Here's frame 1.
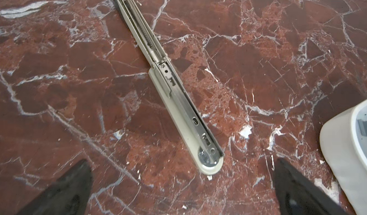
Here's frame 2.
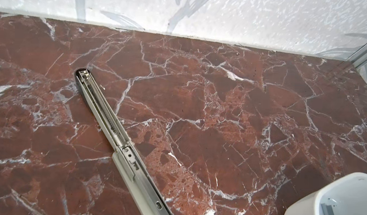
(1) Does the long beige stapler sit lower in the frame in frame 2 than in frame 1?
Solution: yes
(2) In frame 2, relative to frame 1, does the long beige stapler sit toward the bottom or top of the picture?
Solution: bottom
